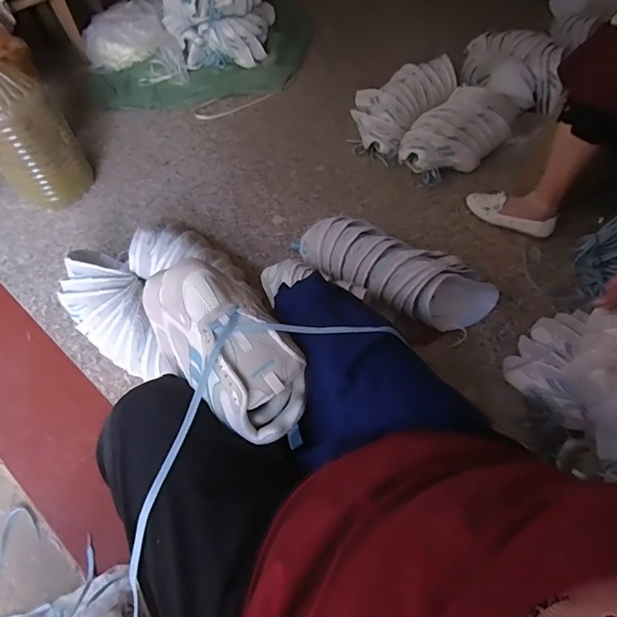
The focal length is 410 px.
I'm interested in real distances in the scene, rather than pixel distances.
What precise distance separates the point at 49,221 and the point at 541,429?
1314 millimetres

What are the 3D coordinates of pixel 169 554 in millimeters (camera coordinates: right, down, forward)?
(-127, 225, 376)

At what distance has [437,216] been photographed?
45.92 inches

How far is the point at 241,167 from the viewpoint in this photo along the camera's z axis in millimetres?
1260

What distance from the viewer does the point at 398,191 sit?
1226mm

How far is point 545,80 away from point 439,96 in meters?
0.346

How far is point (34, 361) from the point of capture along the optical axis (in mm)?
924

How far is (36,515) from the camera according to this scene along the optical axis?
777mm

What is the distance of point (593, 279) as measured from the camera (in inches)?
40.29

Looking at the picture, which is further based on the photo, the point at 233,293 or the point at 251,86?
the point at 251,86

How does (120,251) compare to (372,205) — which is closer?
(120,251)

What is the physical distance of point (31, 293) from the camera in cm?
100.7

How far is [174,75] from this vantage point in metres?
1.415

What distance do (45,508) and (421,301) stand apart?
0.863 meters

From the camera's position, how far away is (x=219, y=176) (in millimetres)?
1232

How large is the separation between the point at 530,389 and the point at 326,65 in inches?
53.82

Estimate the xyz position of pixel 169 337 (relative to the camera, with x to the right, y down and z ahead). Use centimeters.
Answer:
(-16.5, 3.5, 48.7)

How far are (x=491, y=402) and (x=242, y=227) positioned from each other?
76.4 centimetres

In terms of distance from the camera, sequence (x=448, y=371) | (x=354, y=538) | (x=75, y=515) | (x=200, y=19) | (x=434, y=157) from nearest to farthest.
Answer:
(x=354, y=538)
(x=75, y=515)
(x=448, y=371)
(x=434, y=157)
(x=200, y=19)

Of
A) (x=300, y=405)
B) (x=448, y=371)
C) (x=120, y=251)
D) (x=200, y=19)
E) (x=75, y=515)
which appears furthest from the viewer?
(x=200, y=19)

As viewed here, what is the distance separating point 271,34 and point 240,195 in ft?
2.728

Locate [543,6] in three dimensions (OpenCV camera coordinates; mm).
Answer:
(990, -1274, 1732)

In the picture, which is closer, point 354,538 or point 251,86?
point 354,538
